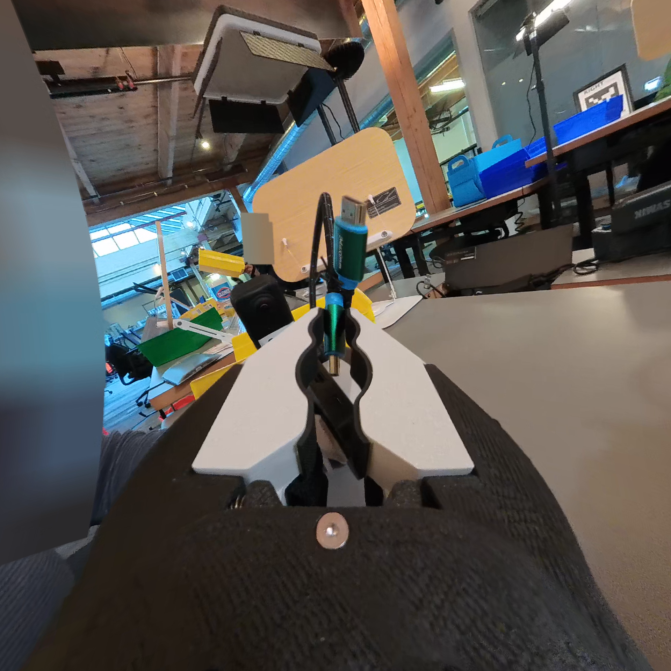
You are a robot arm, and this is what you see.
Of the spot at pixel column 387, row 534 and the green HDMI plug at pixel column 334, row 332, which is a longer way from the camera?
The green HDMI plug at pixel column 334, row 332
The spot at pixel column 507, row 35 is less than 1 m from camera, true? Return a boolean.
False
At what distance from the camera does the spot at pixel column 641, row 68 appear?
232.7 cm
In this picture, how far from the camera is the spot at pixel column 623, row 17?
231.4 cm
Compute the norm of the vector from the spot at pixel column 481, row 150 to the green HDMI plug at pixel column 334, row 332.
434.6 cm
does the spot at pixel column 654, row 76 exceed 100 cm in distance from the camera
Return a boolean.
True
